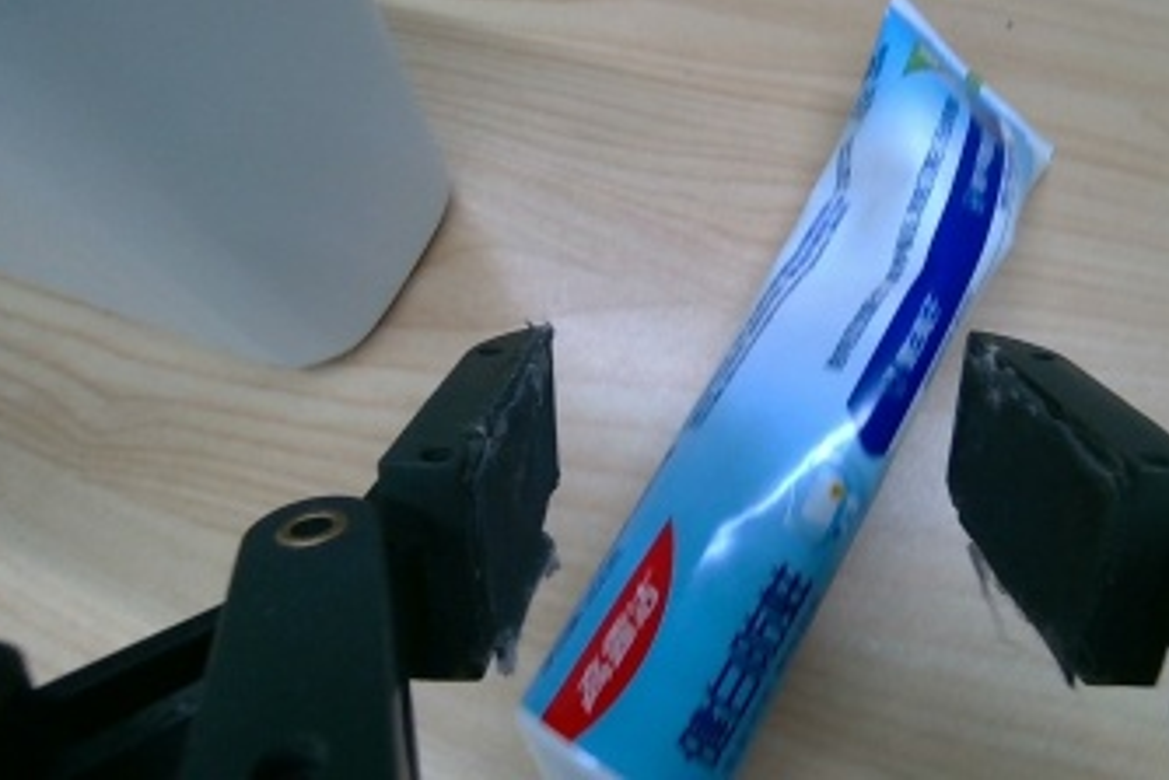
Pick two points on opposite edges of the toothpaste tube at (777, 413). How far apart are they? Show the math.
Actual size ~ 3.5 cm
Opposite edges: (715, 381), (882, 469)
Size in the image = sqrt((882 - 715)**2 + (469 - 381)**2) = 189 px
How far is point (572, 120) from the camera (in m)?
0.212
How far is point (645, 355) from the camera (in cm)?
18.0
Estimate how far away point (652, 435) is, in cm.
17.1
